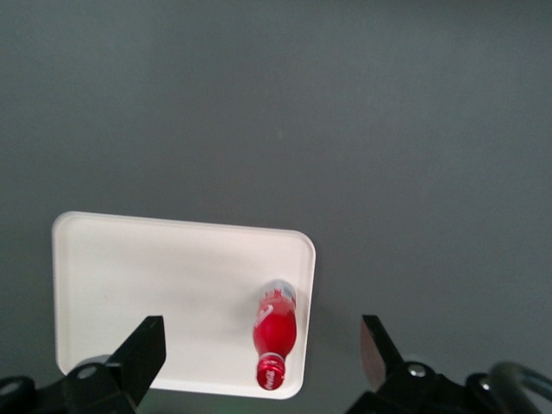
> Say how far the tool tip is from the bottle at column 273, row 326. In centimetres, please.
~24.2 cm.
